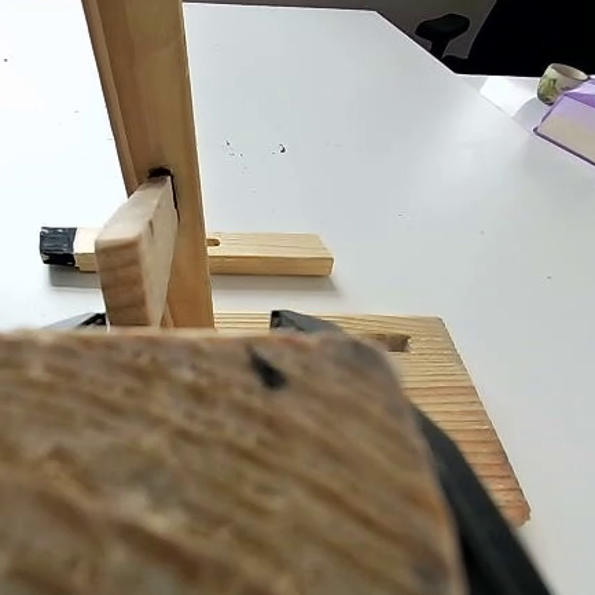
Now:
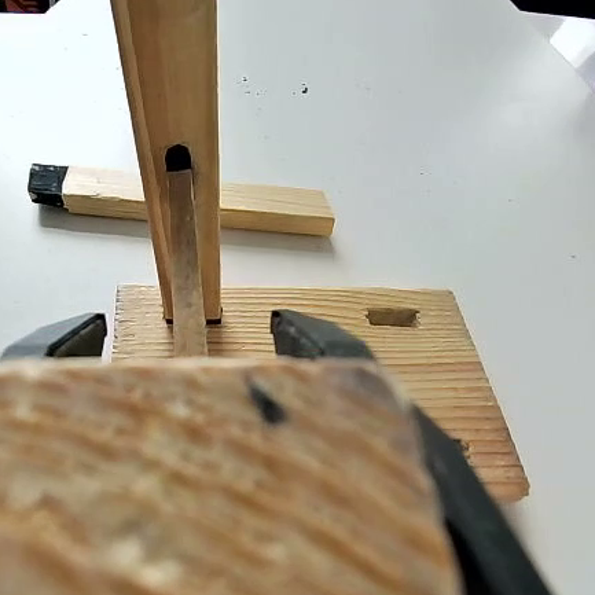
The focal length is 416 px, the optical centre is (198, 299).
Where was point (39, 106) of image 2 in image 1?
[39, 176]
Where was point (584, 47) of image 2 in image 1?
[515, 99]
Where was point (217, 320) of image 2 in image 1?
hidden
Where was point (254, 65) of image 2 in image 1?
[234, 131]
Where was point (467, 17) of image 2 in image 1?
[411, 82]
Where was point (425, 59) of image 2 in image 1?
[382, 119]
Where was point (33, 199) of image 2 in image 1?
[45, 260]
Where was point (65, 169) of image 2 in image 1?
[74, 230]
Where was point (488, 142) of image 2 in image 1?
[451, 184]
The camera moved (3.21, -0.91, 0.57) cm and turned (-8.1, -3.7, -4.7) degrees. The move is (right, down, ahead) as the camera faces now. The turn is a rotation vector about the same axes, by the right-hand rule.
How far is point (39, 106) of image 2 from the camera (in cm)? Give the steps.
Match in image 1: (39, 176)
Lens distortion: small
Without the rotation = (39, 176) rotated by (8.1, 3.7, 4.7) degrees = (75, 100)
Disparity in x = 75 − 39 = 36 px
Pixels from centre = 75 − 198 = -123 px
Depth = (focal length × move right − pixels from centre × move ahead) / disparity = (416 × 3.21 − (-123) × 0.57) / 36 = (1335.36 − (-70.11)) / 36 = 1405.47 / 36 = 39.0 cm
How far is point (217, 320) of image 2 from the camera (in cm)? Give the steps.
Match in image 1: hidden, so can't triangulate
Depth ≈ 22.6 cm
